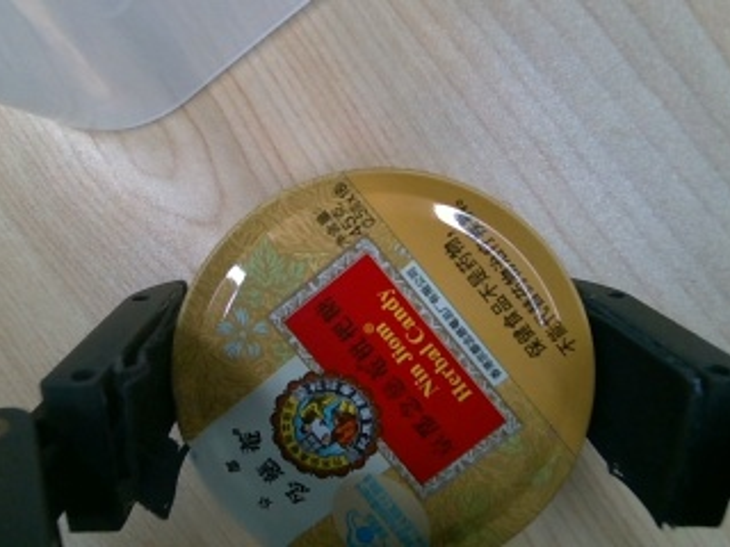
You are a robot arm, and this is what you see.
Looking through the camera, the candy tin at (382, 365) is about 8 centimetres away.
In this image, the depth of point (5, 33) is roughly 10 centimetres.
Given point (706, 518) and point (425, 49), the farther one from the lens is point (425, 49).
The straight-line distance between point (354, 265) and the candy tin at (382, 365) is 2 centimetres.
Relative to the camera, point (354, 265) sits at a depth of 7 centimetres.
